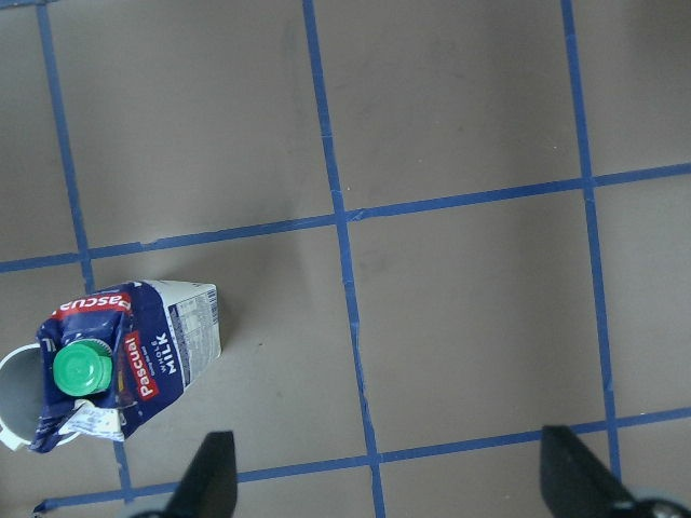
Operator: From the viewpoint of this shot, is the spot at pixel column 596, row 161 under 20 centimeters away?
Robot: no
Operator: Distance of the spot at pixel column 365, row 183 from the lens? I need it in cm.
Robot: 47.4 centimeters
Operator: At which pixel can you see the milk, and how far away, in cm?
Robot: column 118, row 362, 29.6 centimeters
